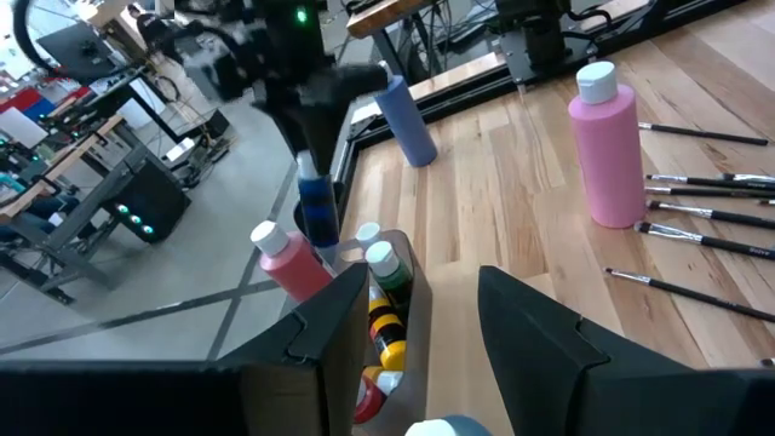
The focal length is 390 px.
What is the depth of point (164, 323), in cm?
226.8
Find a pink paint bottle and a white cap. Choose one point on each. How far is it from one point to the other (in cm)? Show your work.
Pink paint bottle: pixel (603, 116), depth ≈ 30.7 cm
White cap: pixel (596, 76), depth ≈ 30.1 cm
Offset across the image ≈ 3.1 cm
Depth offset = 30.7 − 30.1 = 0.6 cm
Total distance = √(offset across the image² + depth offset²) = √(3.1² + 0.6²) = 3.2 cm
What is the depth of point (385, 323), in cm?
36.8
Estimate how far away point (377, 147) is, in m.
0.736
